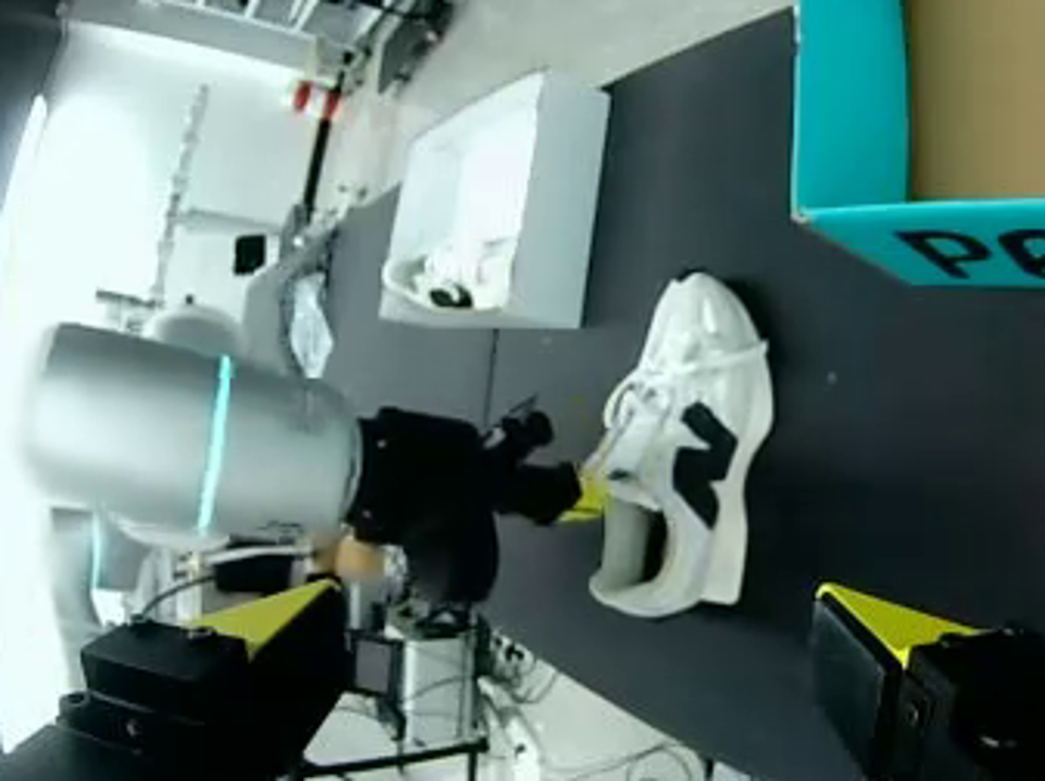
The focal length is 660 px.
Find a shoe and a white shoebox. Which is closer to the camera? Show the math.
Shoe: at (689, 410), depth ≈ 50.6 cm
White shoebox: at (497, 175), depth ≈ 91.0 cm
Comparison: 50.6 < 91.0
Answer: shoe
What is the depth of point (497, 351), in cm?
87.9
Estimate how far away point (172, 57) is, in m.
4.088
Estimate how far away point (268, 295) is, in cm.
223.4
